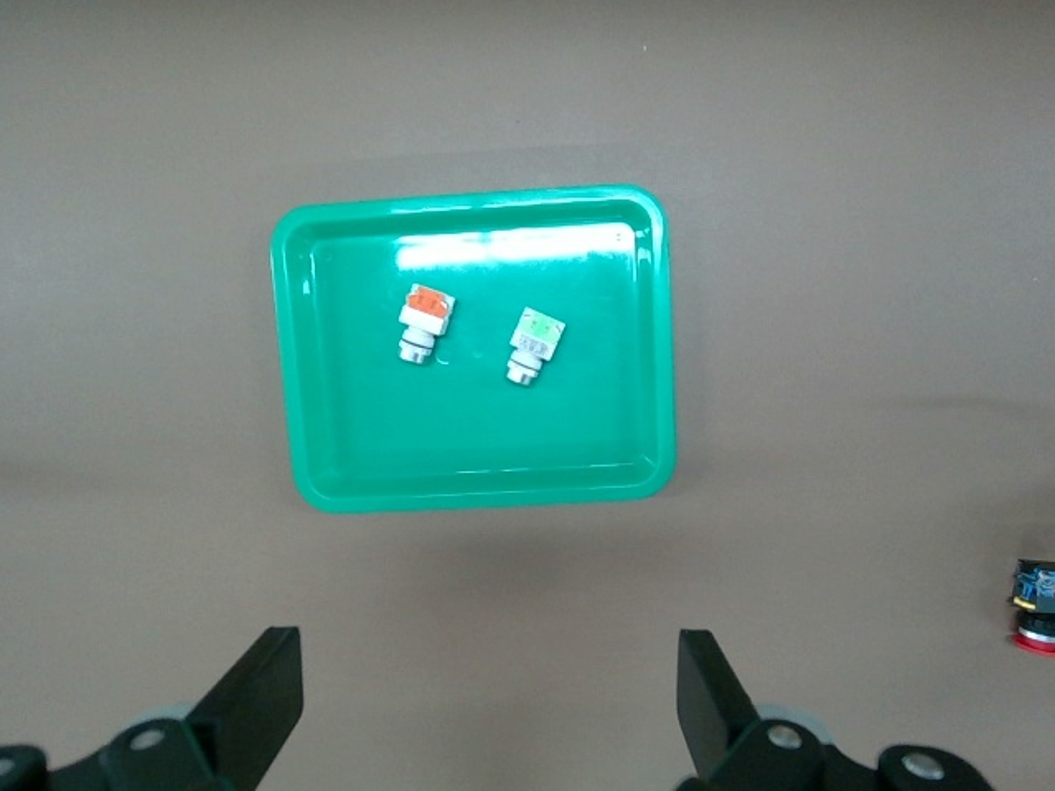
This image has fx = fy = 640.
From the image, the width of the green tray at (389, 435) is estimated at 0.329 m.
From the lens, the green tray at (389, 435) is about 0.578 m away.
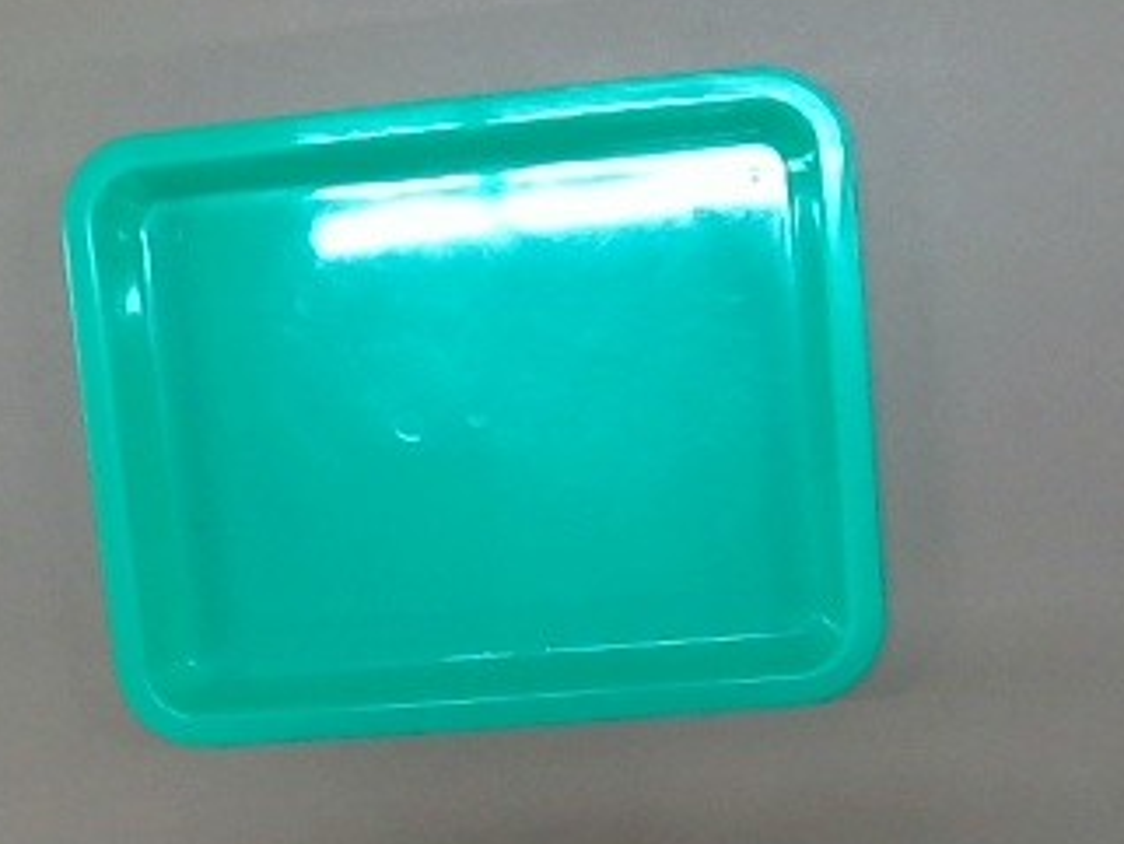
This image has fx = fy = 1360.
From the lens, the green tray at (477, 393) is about 0.596 m away.
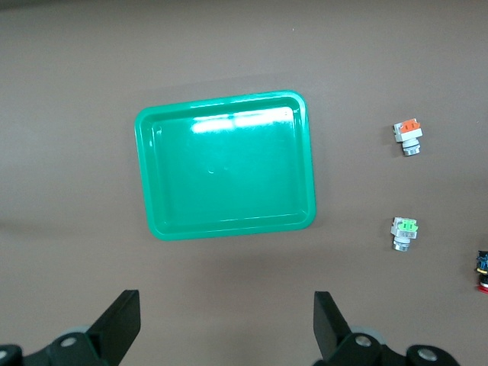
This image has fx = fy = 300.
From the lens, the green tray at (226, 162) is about 0.592 m away.
